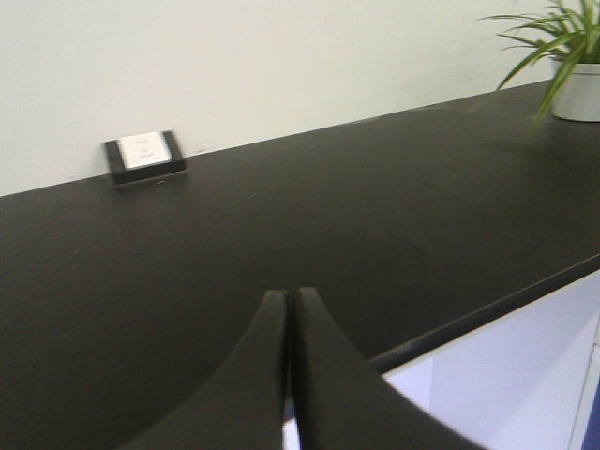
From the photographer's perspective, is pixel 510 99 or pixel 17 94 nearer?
pixel 17 94

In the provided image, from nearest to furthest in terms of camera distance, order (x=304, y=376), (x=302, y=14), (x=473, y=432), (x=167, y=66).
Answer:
(x=304, y=376), (x=473, y=432), (x=167, y=66), (x=302, y=14)

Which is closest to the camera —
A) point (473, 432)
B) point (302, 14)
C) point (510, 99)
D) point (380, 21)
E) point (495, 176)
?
point (473, 432)

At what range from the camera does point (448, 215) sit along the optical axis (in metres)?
0.682

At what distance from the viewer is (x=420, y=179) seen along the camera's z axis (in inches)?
32.00

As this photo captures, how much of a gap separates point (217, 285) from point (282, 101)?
25.82 inches

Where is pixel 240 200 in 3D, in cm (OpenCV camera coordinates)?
(-8.3, -0.7, 79.5)

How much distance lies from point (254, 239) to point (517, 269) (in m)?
0.337

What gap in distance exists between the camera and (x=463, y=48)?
1.298m

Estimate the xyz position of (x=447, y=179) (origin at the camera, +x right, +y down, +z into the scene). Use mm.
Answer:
(277, -43, 803)

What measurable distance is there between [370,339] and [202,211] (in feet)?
1.325

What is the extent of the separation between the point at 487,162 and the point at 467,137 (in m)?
0.172

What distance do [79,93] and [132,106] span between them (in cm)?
10.2

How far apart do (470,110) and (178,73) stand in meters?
0.749

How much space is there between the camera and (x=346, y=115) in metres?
1.207

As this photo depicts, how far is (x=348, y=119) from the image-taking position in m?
1.213

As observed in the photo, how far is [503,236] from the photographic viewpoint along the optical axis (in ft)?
2.009

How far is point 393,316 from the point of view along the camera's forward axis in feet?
1.577

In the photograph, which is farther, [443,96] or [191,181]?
[443,96]

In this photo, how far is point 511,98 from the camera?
50.67 inches

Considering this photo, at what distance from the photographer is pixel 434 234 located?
63.1 cm

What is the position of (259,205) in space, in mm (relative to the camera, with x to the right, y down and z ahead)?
(-48, 2, 766)

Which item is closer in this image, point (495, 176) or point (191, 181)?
point (495, 176)
